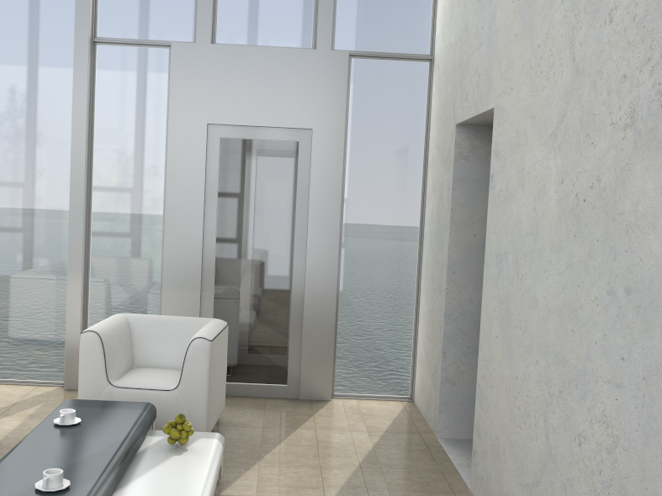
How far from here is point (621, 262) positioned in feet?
8.08

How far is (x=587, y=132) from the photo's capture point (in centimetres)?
278

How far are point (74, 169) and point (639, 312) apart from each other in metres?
4.44

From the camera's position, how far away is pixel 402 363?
597cm

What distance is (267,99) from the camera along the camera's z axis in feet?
18.6

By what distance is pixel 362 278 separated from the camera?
5.91 meters

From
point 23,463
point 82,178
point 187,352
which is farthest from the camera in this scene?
point 82,178

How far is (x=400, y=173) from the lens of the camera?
19.3ft

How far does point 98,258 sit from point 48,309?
57 cm

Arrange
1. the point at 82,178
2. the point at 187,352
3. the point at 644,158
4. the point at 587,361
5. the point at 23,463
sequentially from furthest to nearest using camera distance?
the point at 82,178, the point at 187,352, the point at 23,463, the point at 587,361, the point at 644,158

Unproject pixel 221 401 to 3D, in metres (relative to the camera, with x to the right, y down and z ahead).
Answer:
(-0.73, 1.02, 4.95)

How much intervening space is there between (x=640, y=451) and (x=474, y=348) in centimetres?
277

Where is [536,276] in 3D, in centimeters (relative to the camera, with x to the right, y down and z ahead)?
(88, 12, 326)

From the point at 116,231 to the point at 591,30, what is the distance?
4030 mm

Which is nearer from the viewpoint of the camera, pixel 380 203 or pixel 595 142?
pixel 595 142

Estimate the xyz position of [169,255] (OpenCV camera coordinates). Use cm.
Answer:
(-124, 5, 569)

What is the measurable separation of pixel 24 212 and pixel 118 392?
6.54 feet

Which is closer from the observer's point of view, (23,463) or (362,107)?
(23,463)

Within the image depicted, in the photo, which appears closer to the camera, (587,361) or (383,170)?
(587,361)

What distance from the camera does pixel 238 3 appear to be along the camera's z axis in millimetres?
5712

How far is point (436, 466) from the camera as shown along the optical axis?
4.51 m

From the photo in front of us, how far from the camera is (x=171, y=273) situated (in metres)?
5.70

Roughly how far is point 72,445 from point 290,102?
318 cm
